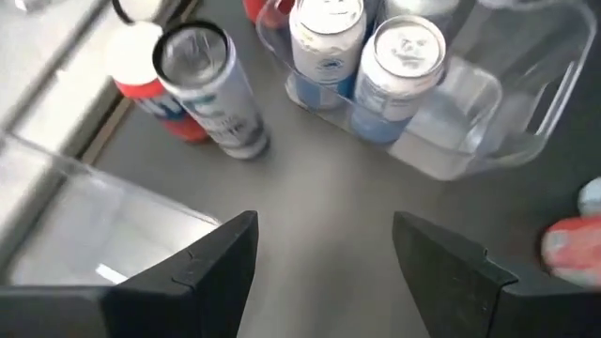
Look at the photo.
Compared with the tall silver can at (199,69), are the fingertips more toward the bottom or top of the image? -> bottom
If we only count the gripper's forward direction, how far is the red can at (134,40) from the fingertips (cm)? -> 17.5 cm
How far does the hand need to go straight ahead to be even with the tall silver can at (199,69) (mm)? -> 119 mm
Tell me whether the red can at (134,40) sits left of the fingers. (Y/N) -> Y
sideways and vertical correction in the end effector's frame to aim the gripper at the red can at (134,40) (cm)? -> left 15.0 cm and up 7.2 cm
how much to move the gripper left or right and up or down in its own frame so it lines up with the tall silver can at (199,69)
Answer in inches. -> left 3.2 in and up 2.0 in
